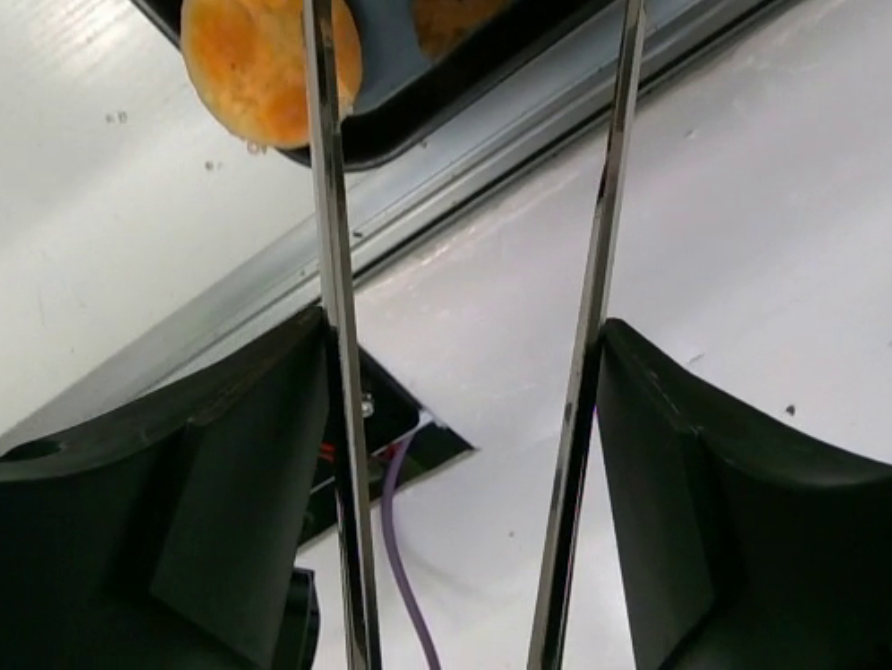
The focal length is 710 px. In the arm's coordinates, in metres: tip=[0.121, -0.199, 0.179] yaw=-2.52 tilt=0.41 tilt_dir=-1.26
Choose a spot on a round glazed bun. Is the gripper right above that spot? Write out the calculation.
Round glazed bun: pixel (244, 47)
Where the gripper would land: (426, 113)
Gap right in the picture: about -0.060 m
Gap up in the picture: about 0.034 m
Picture right, in the arm's axes = (cos(yaw), sin(yaw)) = (cos(-2.52), sin(-2.52)) = (-0.813, -0.582)
Picture up, in the arm's axes = (-sin(yaw), cos(yaw)) = (0.582, -0.813)
Move = gap right * picture right + gap up * picture up = -0.060 * (-0.813, -0.582) + 0.034 * (0.582, -0.813) = (0.069, 0.007) m
Target = tip + move = (0.121, -0.199) + (0.069, 0.007) = (0.190, -0.192) m
Length of the move = sqrt(0.069^2 + 0.007^2) = 0.069 m
Lined up (within 0.02 m)? 0.069 >= 0.02, so no
